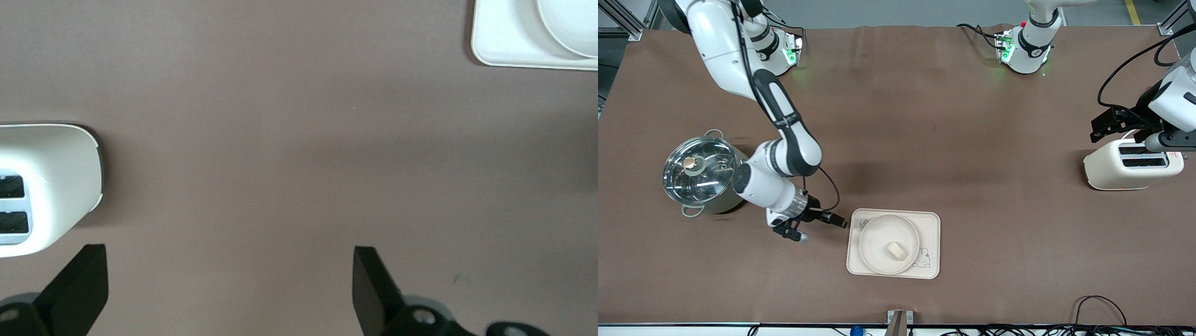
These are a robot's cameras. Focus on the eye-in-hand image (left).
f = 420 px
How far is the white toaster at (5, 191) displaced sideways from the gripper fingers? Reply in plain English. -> About 28.6 centimetres to the left.
